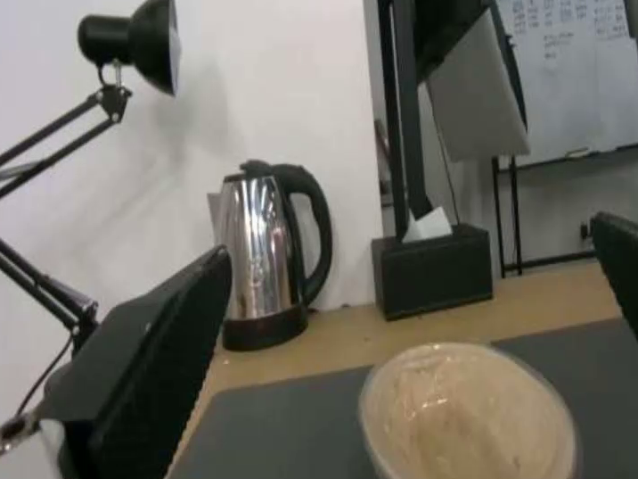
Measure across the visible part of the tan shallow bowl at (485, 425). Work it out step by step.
Actual span ≈ 14.9 cm
Opposite edges: (364, 434), (572, 420)
Apparent span = √((572 - 364)² + (434 - 420)²) = 208 px
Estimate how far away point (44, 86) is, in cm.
82.0
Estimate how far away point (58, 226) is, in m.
0.840
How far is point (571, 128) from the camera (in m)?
2.732
